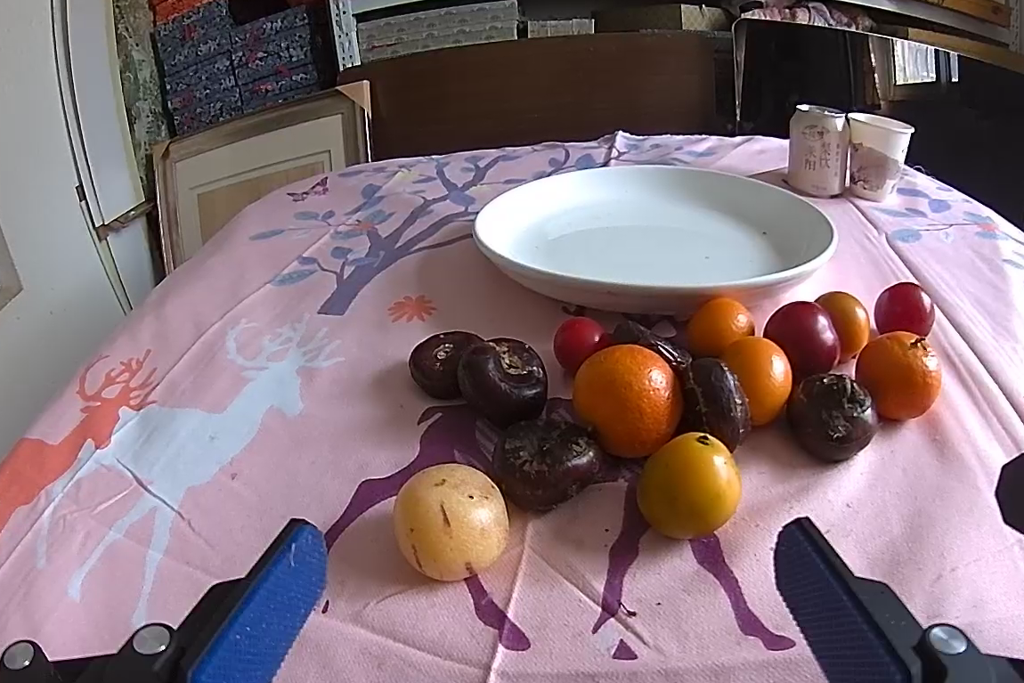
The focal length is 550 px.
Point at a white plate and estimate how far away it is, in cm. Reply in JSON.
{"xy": [628, 238], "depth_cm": 40.7}
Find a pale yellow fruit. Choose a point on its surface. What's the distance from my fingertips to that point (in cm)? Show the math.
Where the fingertips would meet: pixel (548, 515), depth ≈ 13.1 cm
Pale yellow fruit: pixel (450, 511), depth ≈ 17.5 cm
Forward = object depth - fingertip depth = 17.5 - 13.1 = 4.4 cm
Right of the fingertips ≈ -3.2 cm
Down from the fingertips ≈ 1.1 cm
Distance = √(forward² + right² + down²) = √(4.4² + (-3.2)² + 1.1²) = 5.6 cm
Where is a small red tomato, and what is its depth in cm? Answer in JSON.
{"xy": [900, 311], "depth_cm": 26.4}
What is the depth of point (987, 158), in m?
1.049
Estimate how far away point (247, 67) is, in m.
1.151
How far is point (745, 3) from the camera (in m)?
1.106
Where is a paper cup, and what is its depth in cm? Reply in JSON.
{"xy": [880, 142], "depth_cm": 44.1}
